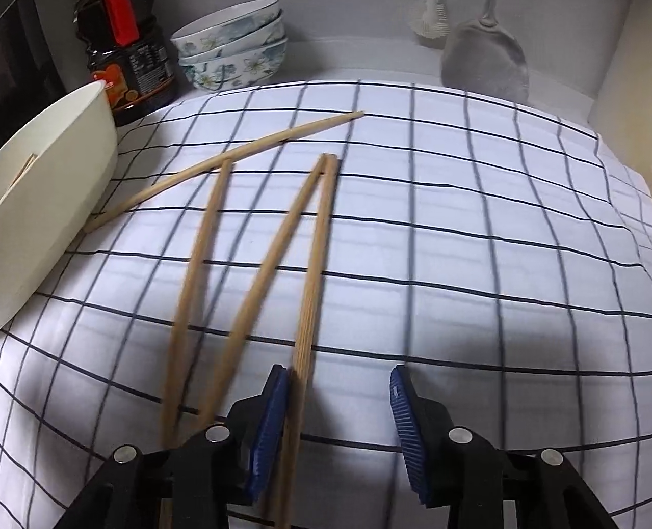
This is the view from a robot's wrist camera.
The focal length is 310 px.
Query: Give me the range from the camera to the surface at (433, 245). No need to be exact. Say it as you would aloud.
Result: sixteen centimetres
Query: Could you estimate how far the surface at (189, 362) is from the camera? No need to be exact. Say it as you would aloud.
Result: thirteen centimetres
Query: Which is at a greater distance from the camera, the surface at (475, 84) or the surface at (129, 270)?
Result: the surface at (475, 84)
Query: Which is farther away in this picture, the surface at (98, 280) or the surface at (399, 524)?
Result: the surface at (98, 280)
